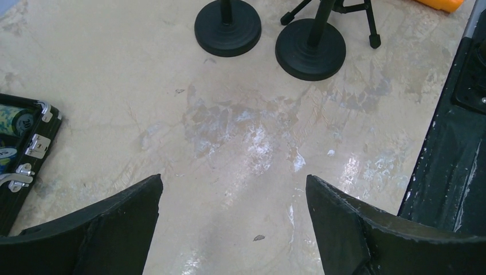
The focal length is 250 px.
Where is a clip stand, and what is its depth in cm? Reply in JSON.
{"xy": [228, 23], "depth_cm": 39.3}
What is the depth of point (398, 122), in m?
0.354
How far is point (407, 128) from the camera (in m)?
0.351
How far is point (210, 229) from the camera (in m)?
0.311
